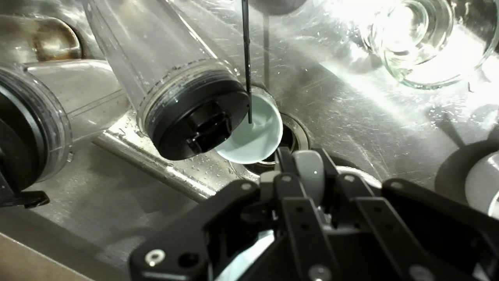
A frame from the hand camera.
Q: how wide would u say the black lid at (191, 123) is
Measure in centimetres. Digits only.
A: 9
